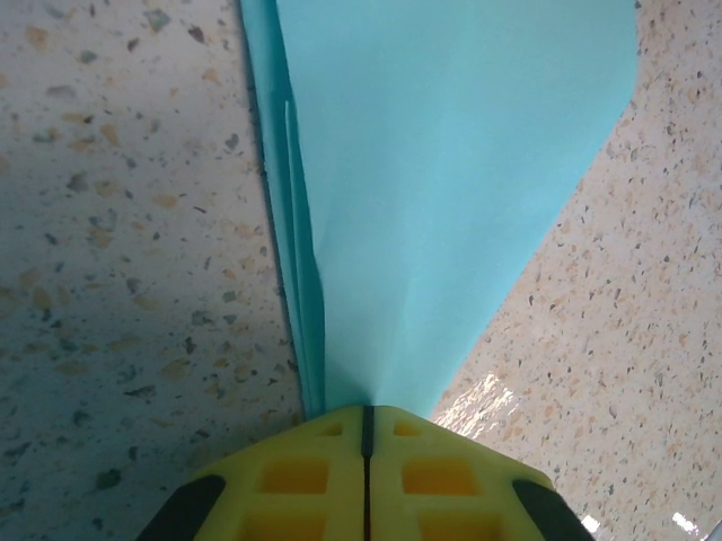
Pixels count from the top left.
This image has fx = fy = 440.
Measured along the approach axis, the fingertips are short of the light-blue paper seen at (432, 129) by 21mm.
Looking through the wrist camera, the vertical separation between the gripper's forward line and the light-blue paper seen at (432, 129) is 58mm up.
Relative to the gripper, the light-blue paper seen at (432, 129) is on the right.
